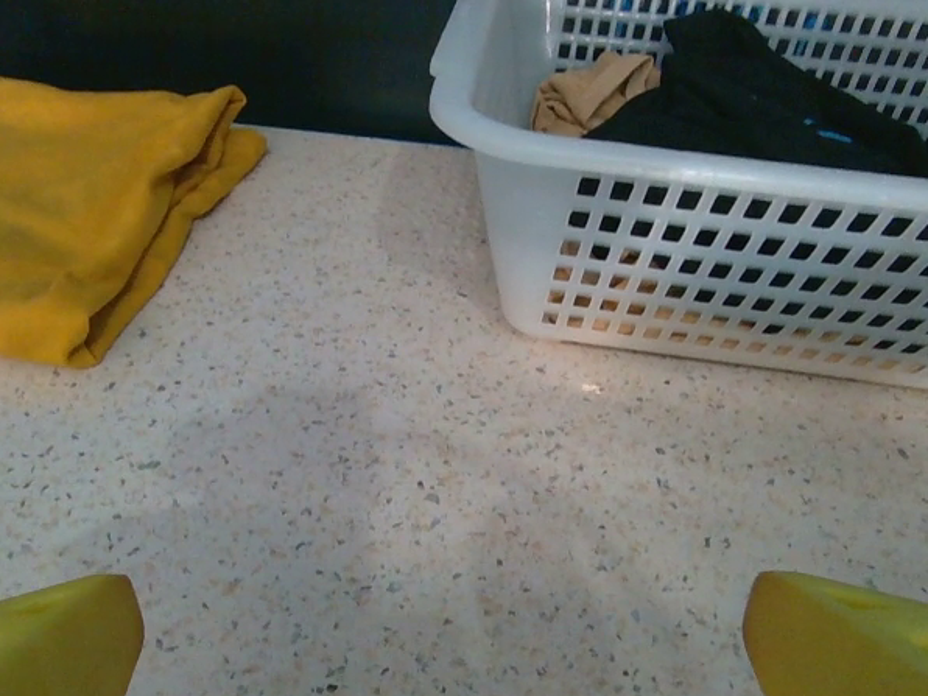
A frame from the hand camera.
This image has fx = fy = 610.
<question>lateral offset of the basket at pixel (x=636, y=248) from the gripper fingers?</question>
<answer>About 2.7 in to the right, I think.</answer>
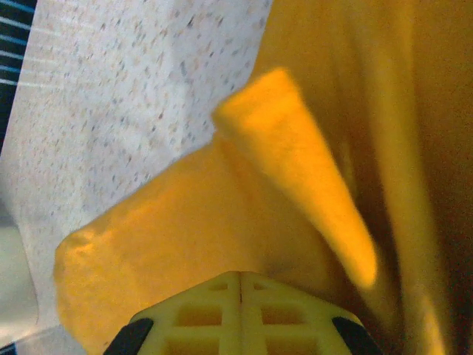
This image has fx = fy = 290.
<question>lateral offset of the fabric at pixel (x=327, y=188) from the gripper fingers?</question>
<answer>About 0.9 in to the right, I think.</answer>
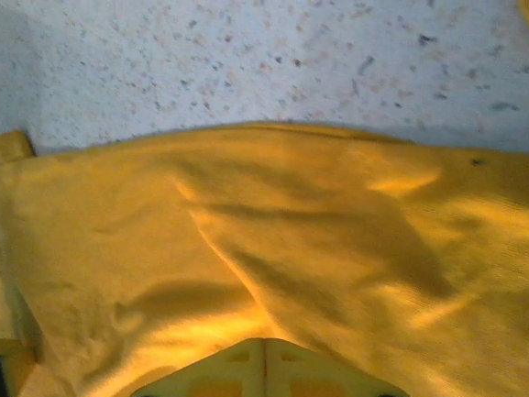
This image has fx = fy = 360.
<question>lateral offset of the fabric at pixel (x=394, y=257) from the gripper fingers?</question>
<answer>About 1.6 in to the right, I think.</answer>
